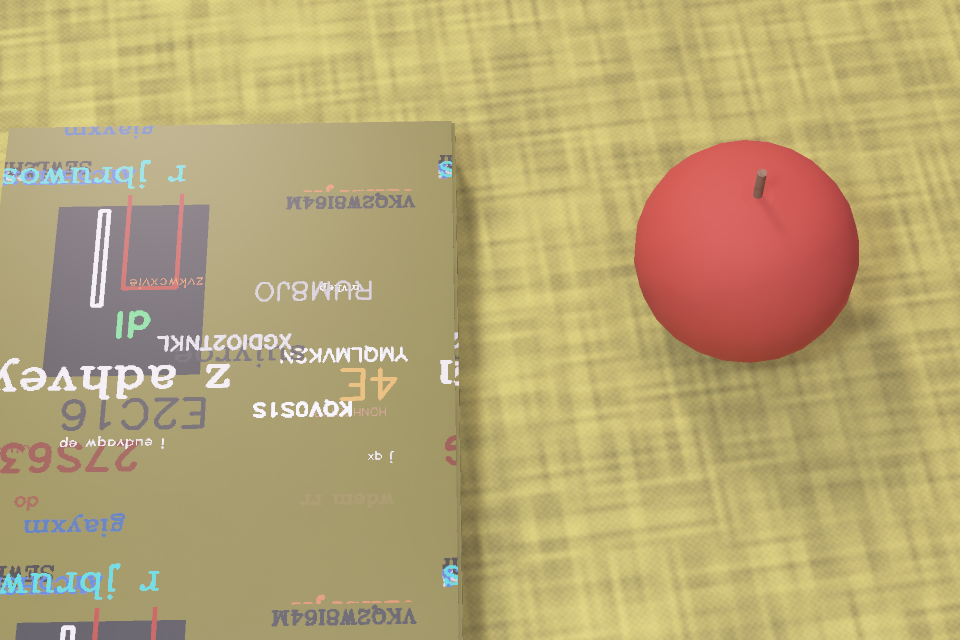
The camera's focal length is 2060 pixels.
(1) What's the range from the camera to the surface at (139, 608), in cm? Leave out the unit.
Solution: 51.7
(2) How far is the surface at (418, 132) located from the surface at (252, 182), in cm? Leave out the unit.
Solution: 5.0
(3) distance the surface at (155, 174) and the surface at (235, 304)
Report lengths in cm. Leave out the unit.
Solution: 5.0
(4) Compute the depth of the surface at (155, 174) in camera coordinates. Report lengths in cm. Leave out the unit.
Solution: 58.3
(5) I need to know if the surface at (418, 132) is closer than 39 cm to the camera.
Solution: No.
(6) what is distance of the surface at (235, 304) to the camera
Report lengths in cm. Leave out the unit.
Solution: 56.1
